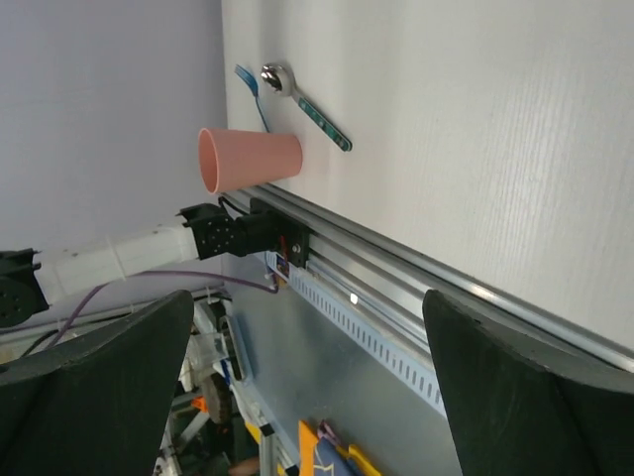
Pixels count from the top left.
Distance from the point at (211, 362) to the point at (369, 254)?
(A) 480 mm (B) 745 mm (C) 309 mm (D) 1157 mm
B
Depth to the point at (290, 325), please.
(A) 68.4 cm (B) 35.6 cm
A
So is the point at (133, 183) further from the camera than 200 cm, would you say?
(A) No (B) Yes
A
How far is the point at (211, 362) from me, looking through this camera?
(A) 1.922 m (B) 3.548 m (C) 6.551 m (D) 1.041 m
D
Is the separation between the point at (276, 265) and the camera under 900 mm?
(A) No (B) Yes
B
